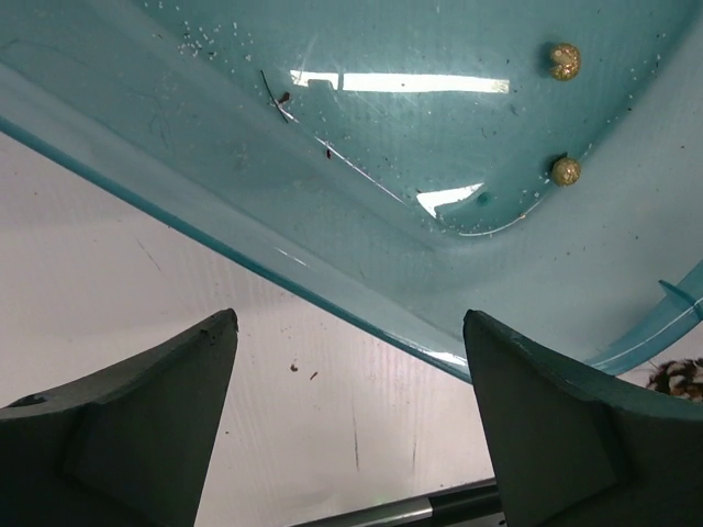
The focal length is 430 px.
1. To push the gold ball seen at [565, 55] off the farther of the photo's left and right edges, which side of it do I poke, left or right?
right
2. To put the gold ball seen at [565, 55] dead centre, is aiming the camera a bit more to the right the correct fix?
yes
